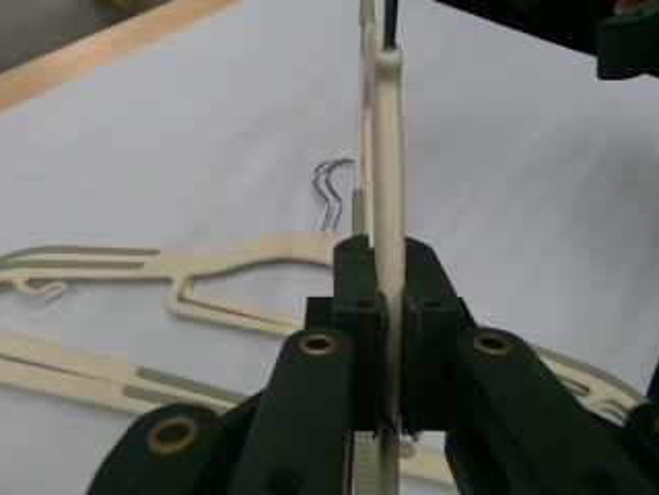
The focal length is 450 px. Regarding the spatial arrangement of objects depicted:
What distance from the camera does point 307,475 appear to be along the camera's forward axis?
0.048 meters

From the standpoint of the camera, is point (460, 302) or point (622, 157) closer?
point (460, 302)

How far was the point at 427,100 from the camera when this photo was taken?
39.9 centimetres

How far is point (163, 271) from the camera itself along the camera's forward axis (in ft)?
0.909

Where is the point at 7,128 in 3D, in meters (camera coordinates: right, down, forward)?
(-0.261, -0.096, 0.359)

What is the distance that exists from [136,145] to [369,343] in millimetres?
330

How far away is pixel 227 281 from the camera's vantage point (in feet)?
0.909

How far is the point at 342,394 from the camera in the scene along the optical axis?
6.1 cm

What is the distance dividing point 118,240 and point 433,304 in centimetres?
26.5

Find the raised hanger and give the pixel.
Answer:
(386, 194)

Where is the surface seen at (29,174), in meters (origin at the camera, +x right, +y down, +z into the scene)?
(-0.222, -0.054, 0.329)

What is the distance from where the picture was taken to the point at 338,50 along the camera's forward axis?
445 mm

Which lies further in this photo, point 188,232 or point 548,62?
point 548,62

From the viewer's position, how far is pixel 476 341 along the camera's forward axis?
0.073 metres

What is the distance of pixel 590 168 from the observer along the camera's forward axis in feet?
1.138

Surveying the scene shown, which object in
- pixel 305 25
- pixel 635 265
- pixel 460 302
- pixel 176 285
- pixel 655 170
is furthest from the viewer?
pixel 305 25

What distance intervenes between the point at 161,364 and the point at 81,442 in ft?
0.166

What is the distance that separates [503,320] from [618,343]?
66 mm
